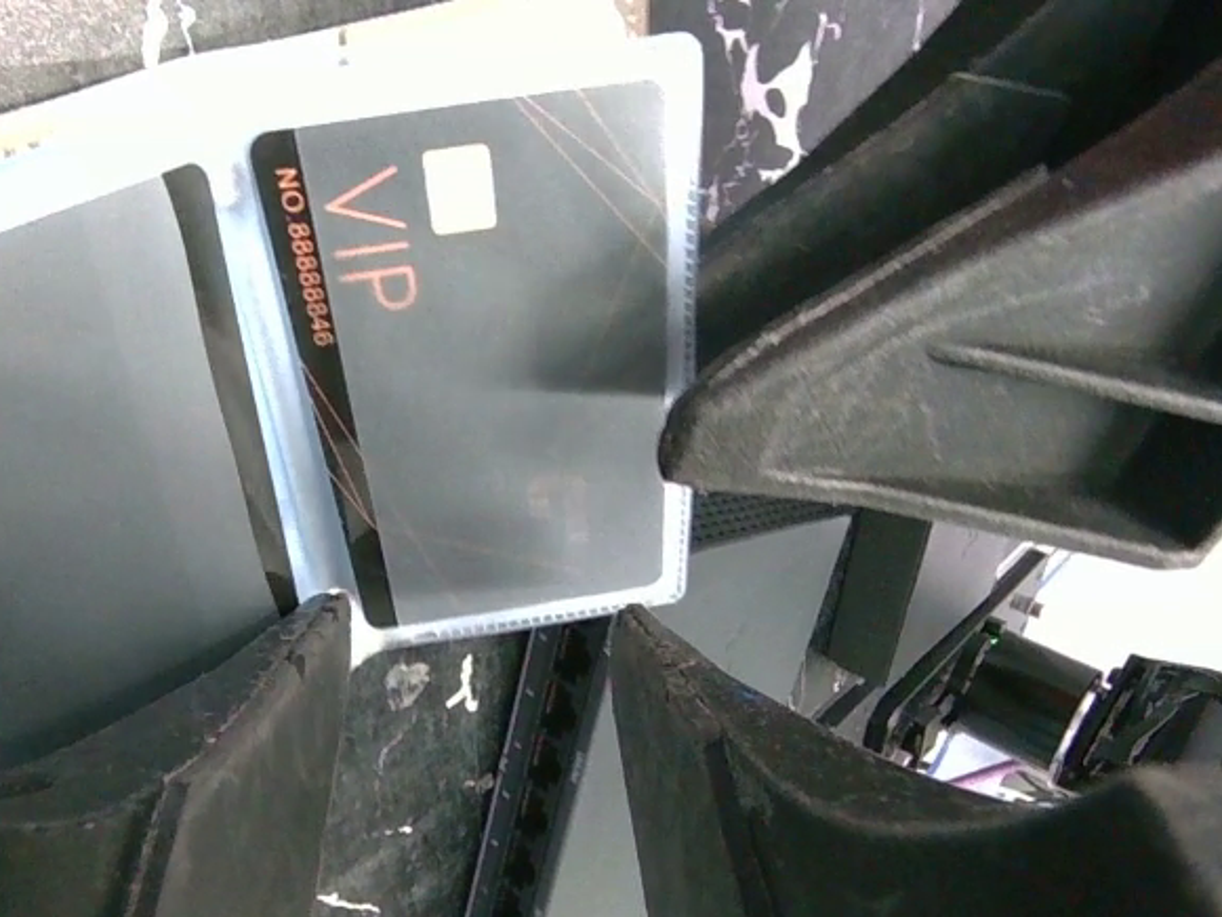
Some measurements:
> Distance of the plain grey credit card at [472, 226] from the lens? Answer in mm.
117
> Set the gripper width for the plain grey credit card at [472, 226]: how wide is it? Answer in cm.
5
